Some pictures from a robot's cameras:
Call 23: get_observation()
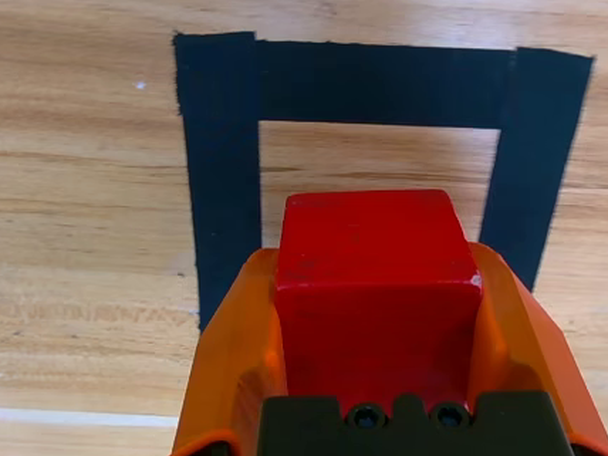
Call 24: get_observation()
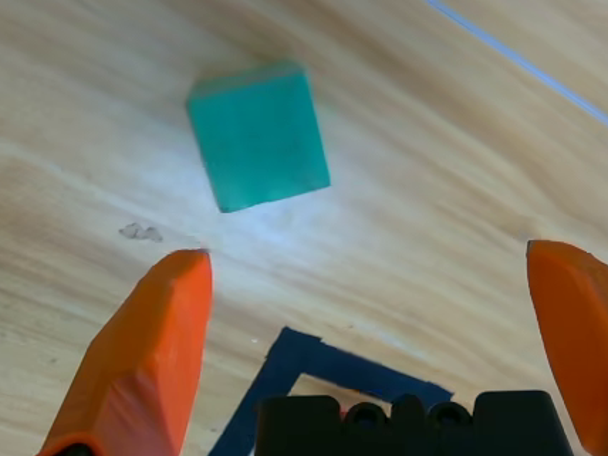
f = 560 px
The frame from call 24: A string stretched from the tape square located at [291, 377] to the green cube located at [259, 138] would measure 13.7 centimeters.
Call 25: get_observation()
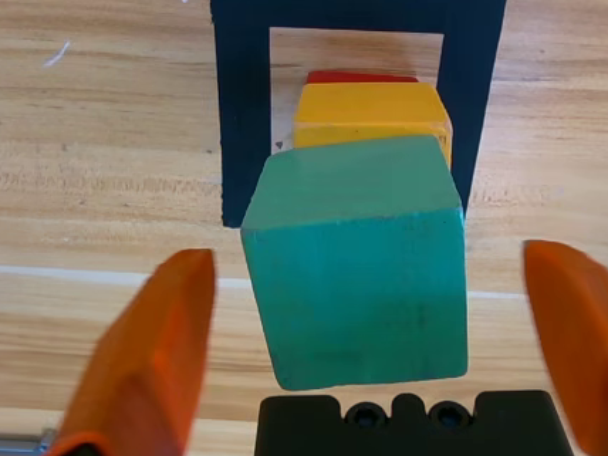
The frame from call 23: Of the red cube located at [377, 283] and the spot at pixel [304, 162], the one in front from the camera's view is the red cube located at [377, 283].
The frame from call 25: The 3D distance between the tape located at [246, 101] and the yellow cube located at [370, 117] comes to 8.9 centimeters.
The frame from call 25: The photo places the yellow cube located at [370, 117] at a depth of 13.8 centimeters.
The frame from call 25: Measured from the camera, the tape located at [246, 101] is 21.6 centimeters away.
